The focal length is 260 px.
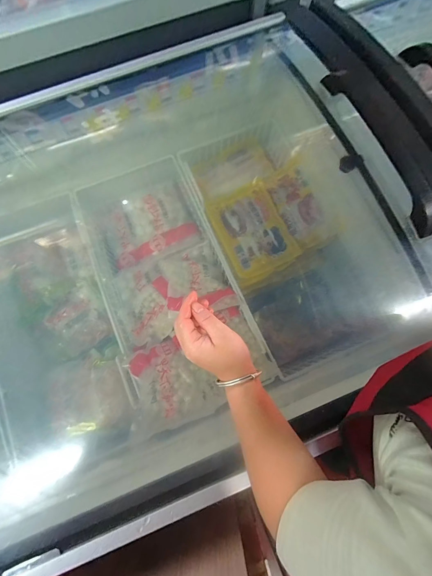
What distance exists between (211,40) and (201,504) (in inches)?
34.07

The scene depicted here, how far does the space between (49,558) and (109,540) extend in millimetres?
85

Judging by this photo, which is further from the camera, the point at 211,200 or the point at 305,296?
the point at 305,296

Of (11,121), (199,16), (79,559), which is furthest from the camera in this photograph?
(199,16)

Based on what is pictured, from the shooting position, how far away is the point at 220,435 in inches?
16.92

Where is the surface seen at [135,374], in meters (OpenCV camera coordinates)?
(-0.170, 0.186, 0.525)

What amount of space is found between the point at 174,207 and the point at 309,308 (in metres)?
0.496

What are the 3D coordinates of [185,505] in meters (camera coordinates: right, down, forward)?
(-0.043, 0.307, 0.335)

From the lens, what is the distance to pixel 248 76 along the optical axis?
671mm

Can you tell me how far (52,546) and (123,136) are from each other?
0.787 m

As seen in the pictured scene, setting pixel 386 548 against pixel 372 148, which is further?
pixel 372 148

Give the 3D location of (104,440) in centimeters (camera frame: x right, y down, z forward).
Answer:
(-23.6, 32.6, 51.1)

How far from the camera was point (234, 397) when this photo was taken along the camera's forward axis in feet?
1.017

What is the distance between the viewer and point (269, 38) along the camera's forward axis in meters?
0.615

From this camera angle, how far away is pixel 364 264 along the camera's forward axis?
1.962ft

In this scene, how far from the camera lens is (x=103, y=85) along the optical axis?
1.919 feet

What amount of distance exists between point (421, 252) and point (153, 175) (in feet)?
2.112

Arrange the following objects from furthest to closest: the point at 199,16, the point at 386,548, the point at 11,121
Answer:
1. the point at 199,16
2. the point at 11,121
3. the point at 386,548

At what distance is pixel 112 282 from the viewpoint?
0.687 metres

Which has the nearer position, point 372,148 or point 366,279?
point 372,148

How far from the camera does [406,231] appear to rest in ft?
1.453

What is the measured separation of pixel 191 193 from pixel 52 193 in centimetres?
35.7

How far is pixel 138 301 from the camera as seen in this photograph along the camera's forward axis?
64.1 cm
